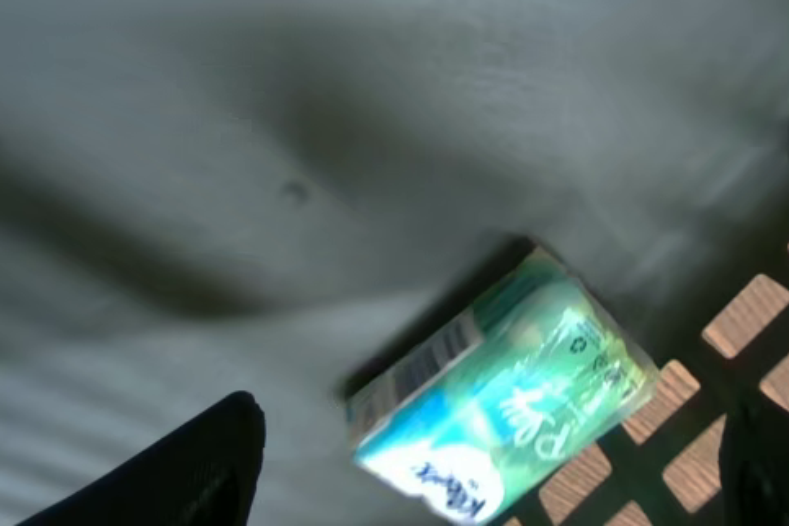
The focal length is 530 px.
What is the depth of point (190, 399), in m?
0.147
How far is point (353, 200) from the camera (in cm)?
13.6
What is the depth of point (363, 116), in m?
0.129
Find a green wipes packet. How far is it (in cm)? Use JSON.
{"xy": [530, 376], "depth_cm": 13.3}
